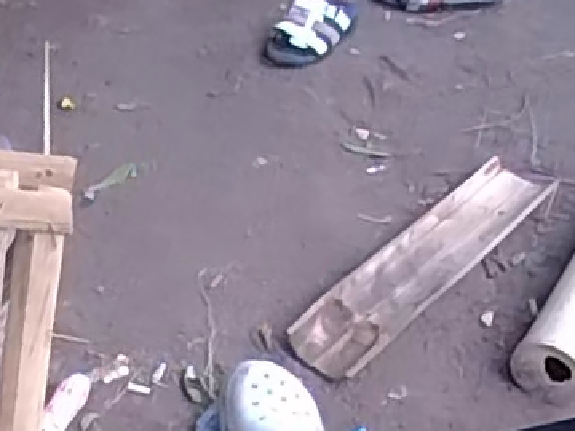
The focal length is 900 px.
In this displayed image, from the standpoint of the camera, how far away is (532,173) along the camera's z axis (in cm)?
140.8

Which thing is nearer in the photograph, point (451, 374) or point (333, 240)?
point (451, 374)

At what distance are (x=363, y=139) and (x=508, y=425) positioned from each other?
20.88 inches

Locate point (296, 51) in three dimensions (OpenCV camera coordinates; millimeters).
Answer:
(13, -274, 1508)

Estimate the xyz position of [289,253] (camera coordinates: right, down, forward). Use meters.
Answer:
(0.001, 0.051, 1.241)

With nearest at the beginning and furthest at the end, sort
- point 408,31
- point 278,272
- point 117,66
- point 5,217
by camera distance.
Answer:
point 5,217, point 278,272, point 117,66, point 408,31

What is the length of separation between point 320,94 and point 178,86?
0.236m

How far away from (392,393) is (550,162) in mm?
536

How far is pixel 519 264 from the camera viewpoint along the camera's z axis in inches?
49.38

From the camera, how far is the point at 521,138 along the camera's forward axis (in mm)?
1473

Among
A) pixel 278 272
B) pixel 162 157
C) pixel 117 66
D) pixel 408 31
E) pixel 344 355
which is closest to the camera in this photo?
pixel 344 355

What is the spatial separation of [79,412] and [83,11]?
0.837 m

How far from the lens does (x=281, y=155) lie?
136.8cm

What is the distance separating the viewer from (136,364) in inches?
42.57

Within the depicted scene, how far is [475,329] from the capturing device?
1.167 m

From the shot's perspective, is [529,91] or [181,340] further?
[529,91]

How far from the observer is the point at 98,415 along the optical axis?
40.15 inches

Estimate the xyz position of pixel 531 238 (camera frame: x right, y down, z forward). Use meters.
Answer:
(0.334, 0.032, 1.291)

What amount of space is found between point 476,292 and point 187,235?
394mm

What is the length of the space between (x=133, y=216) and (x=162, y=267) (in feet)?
0.350

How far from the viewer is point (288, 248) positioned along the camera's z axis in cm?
124.6

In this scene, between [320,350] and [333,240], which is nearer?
[320,350]

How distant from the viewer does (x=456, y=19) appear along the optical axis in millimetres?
1692
